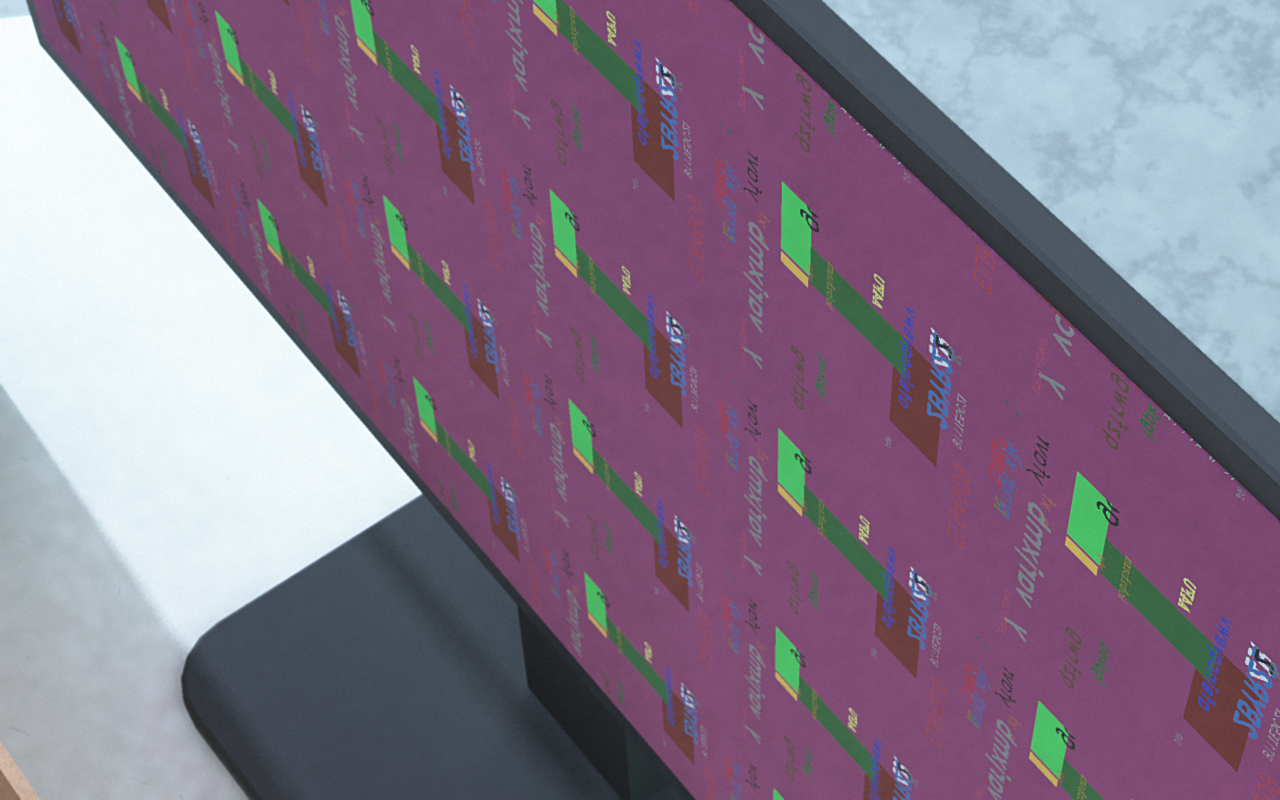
Q1. Tell me how far into the scene the surface at (321, 659) sits, measured from the camera.
A1. around 930 mm

Q2. Tell me how far into the scene the surface at (653, 510) sits, measured from the camera.
A2. around 691 mm

Q3. Tell me how far into the scene the surface at (271, 766) sits, measured from the camera.
A3. around 909 mm

Q4. Tell me how far into the scene the surface at (1066, 248) sits, measured from the camera.
A4. around 464 mm

Q5. Tell me how far into the scene the surface at (755, 153) sits, measured from the camera.
A5. around 533 mm

Q6. Tell me how far into the scene the surface at (820, 558) sits, measured from the camera.
A6. around 615 mm

Q7. Please tell me the depth of the surface at (783, 234) as seen from the camera.
A7. around 542 mm

Q8. How long would a straight line from the surface at (321, 659) to the surface at (1066, 248) be?
A8. around 507 mm

